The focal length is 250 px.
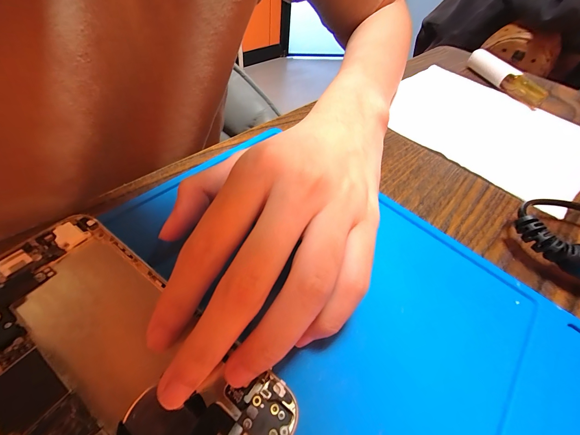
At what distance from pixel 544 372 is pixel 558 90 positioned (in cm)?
35.5

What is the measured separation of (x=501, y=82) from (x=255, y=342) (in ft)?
1.178

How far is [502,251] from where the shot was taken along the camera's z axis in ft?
0.469

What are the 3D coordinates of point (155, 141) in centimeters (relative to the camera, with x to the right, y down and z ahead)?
(-12.5, -7.0, 23.2)

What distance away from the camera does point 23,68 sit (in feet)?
0.514

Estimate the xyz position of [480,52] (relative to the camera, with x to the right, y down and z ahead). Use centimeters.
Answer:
(22.8, -19.7, 29.9)

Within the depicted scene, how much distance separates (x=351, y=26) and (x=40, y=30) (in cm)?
25.5

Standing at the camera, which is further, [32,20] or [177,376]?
[32,20]

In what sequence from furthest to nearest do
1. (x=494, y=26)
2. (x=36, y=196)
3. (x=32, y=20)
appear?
(x=494, y=26) → (x=36, y=196) → (x=32, y=20)

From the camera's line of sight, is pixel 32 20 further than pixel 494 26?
No

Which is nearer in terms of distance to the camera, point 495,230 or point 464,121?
point 495,230

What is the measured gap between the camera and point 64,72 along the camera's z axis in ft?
0.523

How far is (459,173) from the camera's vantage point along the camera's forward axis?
0.601 feet

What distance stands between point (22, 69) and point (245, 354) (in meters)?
0.218

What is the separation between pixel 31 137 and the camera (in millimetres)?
173

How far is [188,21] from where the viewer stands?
0.182 m

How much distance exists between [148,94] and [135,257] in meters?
0.160

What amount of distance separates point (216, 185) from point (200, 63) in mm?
135

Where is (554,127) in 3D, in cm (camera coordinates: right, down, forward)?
(27.0, -9.2, 25.6)

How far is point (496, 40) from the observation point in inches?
27.14

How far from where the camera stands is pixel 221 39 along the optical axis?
0.614 feet

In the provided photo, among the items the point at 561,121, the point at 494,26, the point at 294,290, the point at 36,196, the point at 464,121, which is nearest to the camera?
the point at 294,290

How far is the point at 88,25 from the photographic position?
147mm
